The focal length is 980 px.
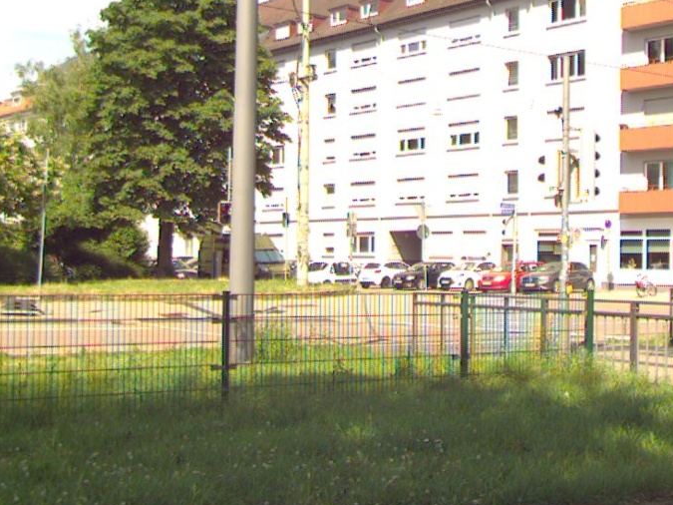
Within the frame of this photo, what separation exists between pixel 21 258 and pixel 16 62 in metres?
24.2

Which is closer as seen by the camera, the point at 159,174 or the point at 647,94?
the point at 159,174

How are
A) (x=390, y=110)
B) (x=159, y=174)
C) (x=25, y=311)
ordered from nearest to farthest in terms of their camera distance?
(x=25, y=311) < (x=159, y=174) < (x=390, y=110)

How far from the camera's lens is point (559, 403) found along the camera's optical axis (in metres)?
8.31

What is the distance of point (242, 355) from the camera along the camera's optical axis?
1276cm

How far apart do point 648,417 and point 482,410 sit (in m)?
1.37

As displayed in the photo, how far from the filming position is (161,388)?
9173 mm

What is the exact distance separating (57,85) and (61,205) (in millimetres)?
14458

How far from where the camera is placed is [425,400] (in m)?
8.60

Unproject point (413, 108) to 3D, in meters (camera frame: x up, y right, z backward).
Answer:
(8.32, 4.64, -58.75)

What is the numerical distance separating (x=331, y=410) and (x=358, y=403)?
495 millimetres

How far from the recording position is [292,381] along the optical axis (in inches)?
391

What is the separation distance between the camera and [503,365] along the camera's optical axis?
407 inches

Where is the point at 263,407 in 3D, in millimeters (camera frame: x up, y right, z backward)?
(-1245, -604, -8242)

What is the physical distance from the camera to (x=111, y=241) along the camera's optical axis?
50.1 meters

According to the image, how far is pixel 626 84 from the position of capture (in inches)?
1878

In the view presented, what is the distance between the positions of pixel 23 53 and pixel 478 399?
2103 inches

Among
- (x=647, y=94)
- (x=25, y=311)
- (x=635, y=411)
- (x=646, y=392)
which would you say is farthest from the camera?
(x=647, y=94)

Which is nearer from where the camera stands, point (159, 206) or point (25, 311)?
point (25, 311)

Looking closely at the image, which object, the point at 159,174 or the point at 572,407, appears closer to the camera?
the point at 572,407

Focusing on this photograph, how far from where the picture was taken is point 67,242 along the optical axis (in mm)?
43349

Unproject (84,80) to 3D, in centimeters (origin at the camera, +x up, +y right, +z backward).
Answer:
(732, -1112, -4355)

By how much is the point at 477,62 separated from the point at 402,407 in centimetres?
4860
